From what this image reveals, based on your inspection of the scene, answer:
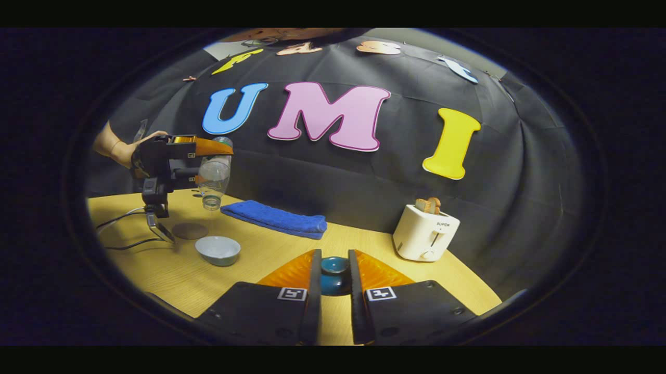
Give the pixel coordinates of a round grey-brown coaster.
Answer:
(190, 230)

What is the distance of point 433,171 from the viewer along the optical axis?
442mm

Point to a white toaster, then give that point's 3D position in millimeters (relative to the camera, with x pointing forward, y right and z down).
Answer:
(425, 233), at (323, 223, 93)

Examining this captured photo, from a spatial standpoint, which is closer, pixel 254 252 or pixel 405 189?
pixel 254 252

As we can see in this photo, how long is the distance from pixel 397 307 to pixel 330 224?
515 millimetres

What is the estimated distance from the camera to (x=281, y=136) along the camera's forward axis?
1.564 ft

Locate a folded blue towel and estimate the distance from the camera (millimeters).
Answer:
(274, 218), 459 millimeters

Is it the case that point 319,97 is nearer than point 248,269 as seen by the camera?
No

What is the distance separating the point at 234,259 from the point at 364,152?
464mm

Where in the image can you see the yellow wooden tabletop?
(270, 259)

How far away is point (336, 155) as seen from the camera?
1.570 ft

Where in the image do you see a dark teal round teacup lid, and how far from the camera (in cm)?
(334, 275), 11.1 cm

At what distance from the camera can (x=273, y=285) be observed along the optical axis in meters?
0.08

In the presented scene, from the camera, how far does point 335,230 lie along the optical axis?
1.652 ft

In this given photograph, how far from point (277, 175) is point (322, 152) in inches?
7.45

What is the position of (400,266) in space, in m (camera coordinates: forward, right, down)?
(0.321, 0.162, 0.185)

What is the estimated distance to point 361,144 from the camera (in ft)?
1.49

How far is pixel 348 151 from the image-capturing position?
1.541 ft

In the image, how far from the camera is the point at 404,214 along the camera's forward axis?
47.7 centimetres

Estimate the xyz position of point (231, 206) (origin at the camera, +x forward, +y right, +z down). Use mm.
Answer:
(442, -342, 27)

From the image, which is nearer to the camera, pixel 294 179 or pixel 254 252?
pixel 254 252

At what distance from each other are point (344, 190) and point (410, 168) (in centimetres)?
23.5
